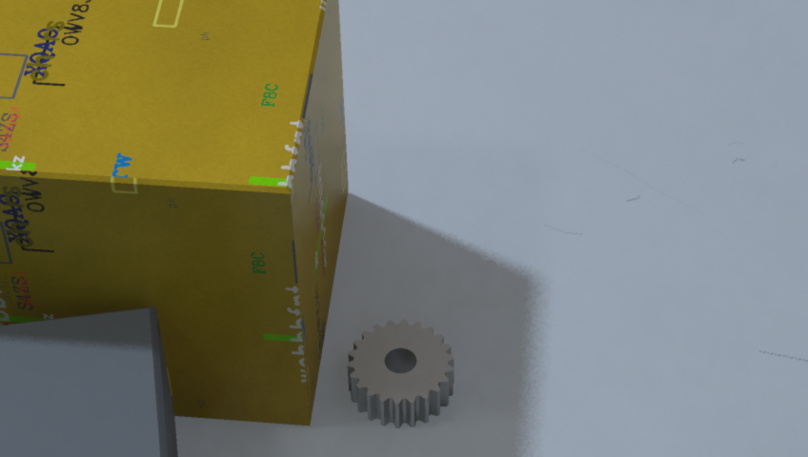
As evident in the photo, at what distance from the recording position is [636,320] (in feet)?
1.417

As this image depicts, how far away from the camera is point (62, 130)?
369 mm

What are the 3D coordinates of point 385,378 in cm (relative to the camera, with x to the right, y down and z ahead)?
(-0.4, 3.2, 41.1)

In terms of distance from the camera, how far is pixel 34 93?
376 mm

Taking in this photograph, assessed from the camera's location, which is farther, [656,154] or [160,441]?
[656,154]

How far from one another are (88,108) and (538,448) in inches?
4.67

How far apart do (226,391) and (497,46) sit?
132 millimetres

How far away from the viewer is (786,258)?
444 mm

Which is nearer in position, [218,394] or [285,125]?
[285,125]

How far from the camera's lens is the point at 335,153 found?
0.428 meters

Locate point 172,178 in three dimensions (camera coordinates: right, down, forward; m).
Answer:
(-0.043, -0.009, 0.361)

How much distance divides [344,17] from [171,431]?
15.0 cm

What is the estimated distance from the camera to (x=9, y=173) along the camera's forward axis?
363mm

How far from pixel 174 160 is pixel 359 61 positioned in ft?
0.435

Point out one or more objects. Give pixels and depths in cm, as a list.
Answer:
- gear (400, 373): 41.2 cm

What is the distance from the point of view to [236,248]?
0.372 metres

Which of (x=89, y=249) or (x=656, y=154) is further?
(x=656, y=154)

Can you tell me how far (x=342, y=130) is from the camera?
43.8cm
